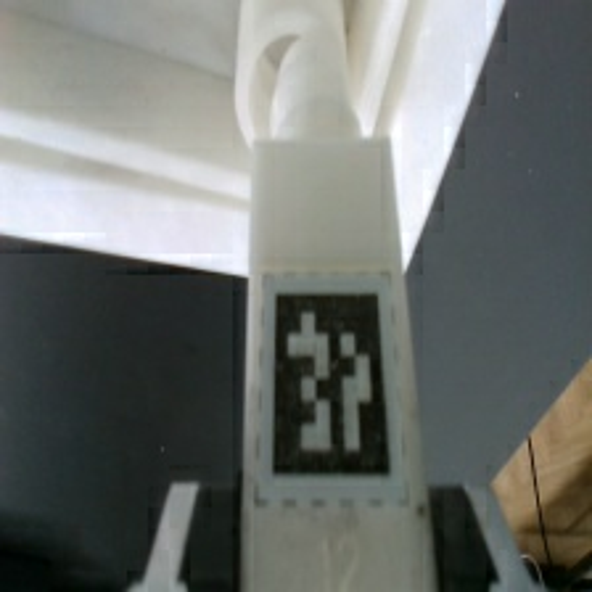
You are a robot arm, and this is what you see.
Tell me the distance from the camera to the surface at (x=484, y=289). Report lengths in m.
about 0.211 metres
What's the distance from my viewpoint to the surface at (x=500, y=199) in m?
about 0.182 metres
When you look at this photo, can you tell me which of the two, the surface at (x=72, y=188) or the surface at (x=107, y=270), is positioned farther away from the camera that took it?
the surface at (x=107, y=270)
Ranking the surface at (x=519, y=249) and the surface at (x=27, y=40) by distance from the camera, which comes out farther?
the surface at (x=519, y=249)
Estimate the camera's range to the surface at (x=426, y=186). Report lengths in m.
about 0.136 metres
